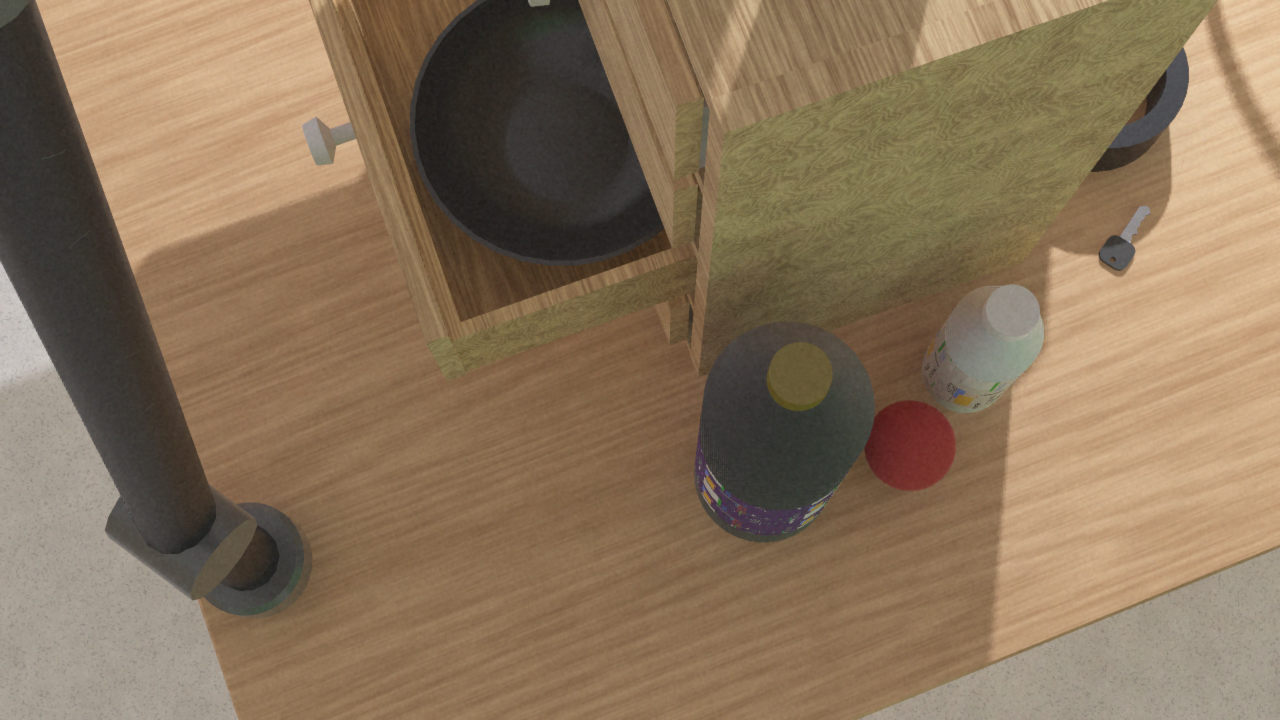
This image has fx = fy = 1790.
Depth-wise, of the ball located at (910, 445) and the spot at (67, 407), the nearer is the ball located at (910, 445).
Depth-wise, of the bowl located at (529, 137) and the bottle located at (780, 429), the nearer is the bottle.
Depth-wise, of the spot at (1190, 612) and the key located at (1123, 243), the nearer is the key located at (1123, 243).
Depth-wise, of the spot at (180, 604) and the spot at (208, 440), the nearer is the spot at (208, 440).
Going straight from the ball located at (910, 445) to the bowl located at (529, 137) covers 30 cm.
From where the picture was taken, the spot at (866, 447) is about 111 cm away.
